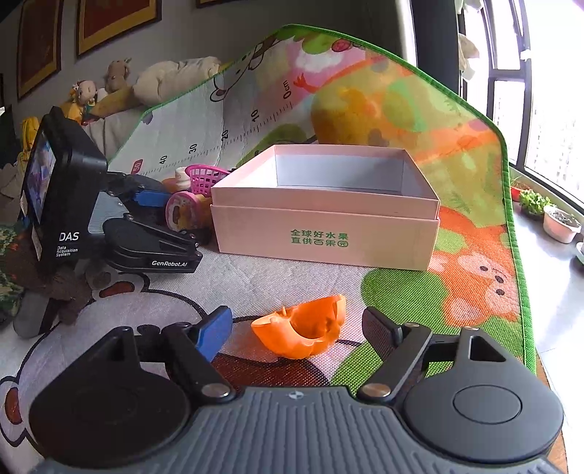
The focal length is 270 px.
distance camera the point at 371,246
(Unit: m)
=> 0.224 m.
Using depth, how far is the point at 245,152 from the point at 487,154? (Unit: m)
=> 0.485 m.
What's the as-the-crow-flies distance from the point at 250,34 to the point at 355,309? (Unit: m)
=> 1.363 m.
If you measured straight from the point at 201,209 to the point at 313,291 with a ruler, what would you get? (Unit: m)
=> 0.141 m.
